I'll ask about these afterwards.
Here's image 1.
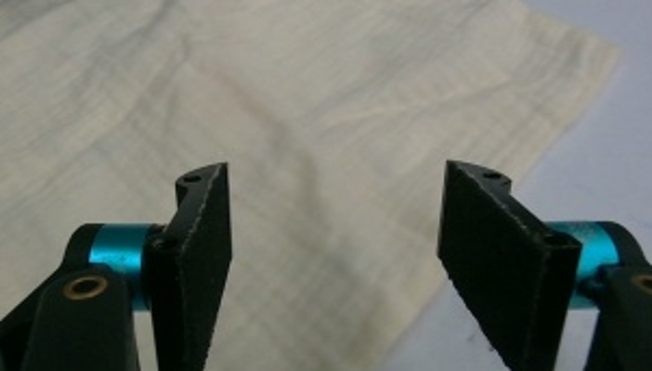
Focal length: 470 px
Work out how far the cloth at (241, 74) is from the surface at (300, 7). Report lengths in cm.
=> ~5.7 cm
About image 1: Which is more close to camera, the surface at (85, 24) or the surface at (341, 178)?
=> The surface at (341, 178)
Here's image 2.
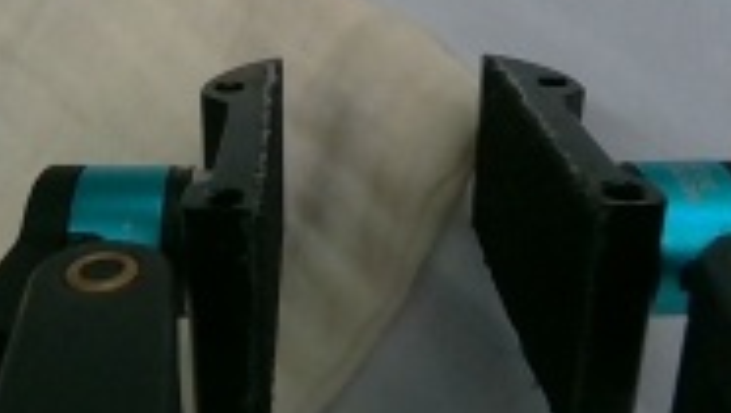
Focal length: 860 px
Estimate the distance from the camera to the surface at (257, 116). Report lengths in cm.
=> ~8.4 cm
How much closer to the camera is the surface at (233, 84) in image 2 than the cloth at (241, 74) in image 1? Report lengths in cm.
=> 13.6 cm
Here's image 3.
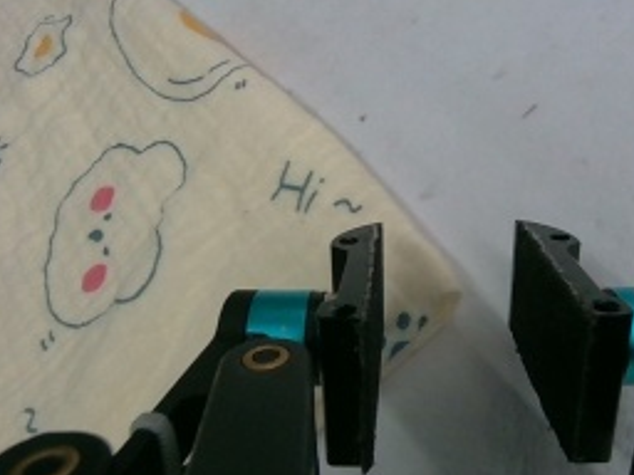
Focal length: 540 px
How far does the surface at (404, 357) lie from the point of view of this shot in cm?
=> ~11.2 cm
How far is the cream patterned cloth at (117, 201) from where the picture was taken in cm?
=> ~17.0 cm
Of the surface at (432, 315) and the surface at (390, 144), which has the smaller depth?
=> The surface at (432, 315)
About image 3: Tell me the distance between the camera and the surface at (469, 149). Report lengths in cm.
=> ~12.8 cm
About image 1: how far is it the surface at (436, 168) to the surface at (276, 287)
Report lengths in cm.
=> ~8.2 cm
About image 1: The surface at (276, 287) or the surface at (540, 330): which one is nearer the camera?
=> The surface at (540, 330)
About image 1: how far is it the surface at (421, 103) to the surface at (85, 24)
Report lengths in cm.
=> ~18.5 cm
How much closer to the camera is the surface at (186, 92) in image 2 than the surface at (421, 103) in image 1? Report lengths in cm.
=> 9.5 cm
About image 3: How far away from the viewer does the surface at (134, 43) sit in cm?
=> ~20.4 cm
